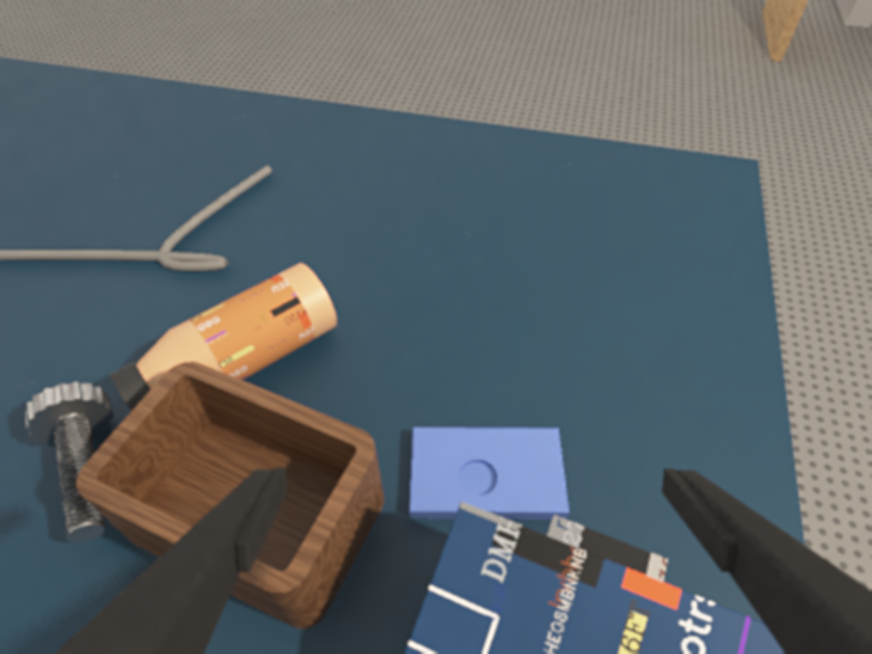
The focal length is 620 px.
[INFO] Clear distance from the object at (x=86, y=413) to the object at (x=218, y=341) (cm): 0.6
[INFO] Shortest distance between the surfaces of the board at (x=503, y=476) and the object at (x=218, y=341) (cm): 7.9
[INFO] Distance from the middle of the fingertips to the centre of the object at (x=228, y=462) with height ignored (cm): 11.7
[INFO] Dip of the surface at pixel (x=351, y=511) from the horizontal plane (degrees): 89
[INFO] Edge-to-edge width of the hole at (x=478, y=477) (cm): 1.9
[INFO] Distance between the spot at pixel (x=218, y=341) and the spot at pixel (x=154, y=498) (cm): 8.2
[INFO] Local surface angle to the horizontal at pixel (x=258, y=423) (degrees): 90
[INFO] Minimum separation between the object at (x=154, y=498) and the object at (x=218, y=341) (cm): 0.4
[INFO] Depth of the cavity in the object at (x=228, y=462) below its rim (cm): 4.5
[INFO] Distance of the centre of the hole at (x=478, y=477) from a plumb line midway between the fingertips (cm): 7.9
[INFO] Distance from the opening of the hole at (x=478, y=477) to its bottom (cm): 0.3
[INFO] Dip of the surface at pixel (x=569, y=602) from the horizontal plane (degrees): 20
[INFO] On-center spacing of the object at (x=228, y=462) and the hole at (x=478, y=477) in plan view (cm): 11.0
